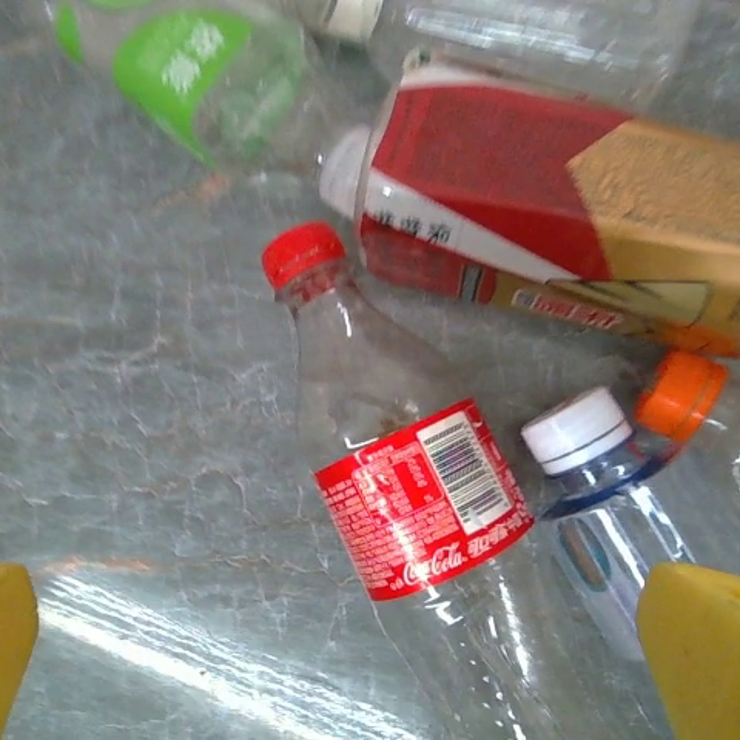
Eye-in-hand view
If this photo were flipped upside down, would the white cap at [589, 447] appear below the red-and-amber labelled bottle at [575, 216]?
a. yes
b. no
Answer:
b.
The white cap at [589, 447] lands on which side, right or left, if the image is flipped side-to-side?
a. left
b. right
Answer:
a.
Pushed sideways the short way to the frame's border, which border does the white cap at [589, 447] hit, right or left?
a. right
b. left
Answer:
a.
